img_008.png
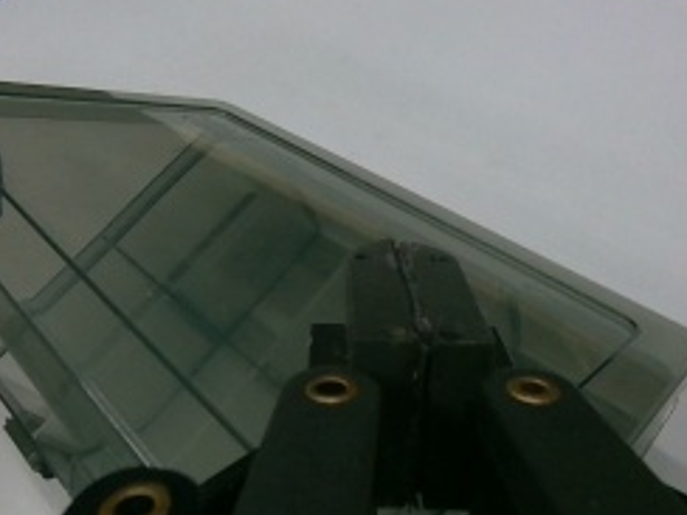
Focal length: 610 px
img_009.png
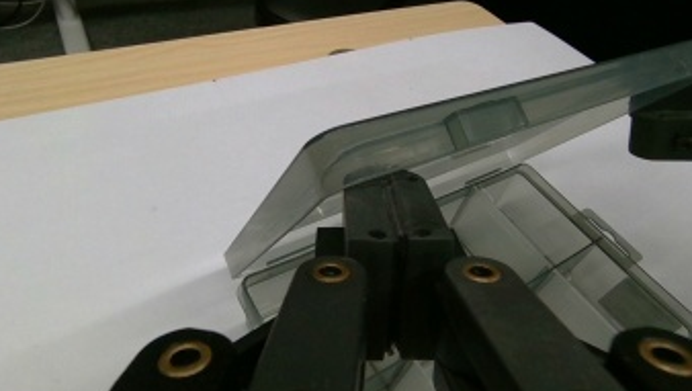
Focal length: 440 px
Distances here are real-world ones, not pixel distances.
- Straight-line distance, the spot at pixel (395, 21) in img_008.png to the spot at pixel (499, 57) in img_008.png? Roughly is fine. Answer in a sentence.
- A straight line from the spot at pixel (395, 21) in img_008.png to the spot at pixel (499, 57) in img_008.png would be 7 cm long.
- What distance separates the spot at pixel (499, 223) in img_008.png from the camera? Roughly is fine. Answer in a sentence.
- The spot at pixel (499, 223) in img_008.png sits 24 cm from the camera.
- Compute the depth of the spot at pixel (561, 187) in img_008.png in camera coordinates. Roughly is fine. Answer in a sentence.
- The depth of the spot at pixel (561, 187) in img_008.png is 24 cm.
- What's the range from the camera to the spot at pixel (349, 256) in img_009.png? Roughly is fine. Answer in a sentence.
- Seen from the camera, the spot at pixel (349, 256) in img_009.png lies at a depth of 8 cm.
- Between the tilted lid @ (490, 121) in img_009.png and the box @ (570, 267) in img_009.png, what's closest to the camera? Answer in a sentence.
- Of the tilted lid @ (490, 121) in img_009.png and the box @ (570, 267) in img_009.png, the camera is closer to the tilted lid.
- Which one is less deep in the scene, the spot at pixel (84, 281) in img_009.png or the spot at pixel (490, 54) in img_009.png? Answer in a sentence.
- When the spot at pixel (84, 281) in img_009.png and the spot at pixel (490, 54) in img_009.png are compared by distance to the camera, the closer is the spot at pixel (84, 281) in img_009.png.
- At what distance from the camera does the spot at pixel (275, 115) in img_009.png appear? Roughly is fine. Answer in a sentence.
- Looking through the camera, the spot at pixel (275, 115) in img_009.png is about 34 cm away.
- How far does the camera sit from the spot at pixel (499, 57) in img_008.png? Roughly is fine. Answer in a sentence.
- Measured from the camera, the spot at pixel (499, 57) in img_008.png is 29 cm away.
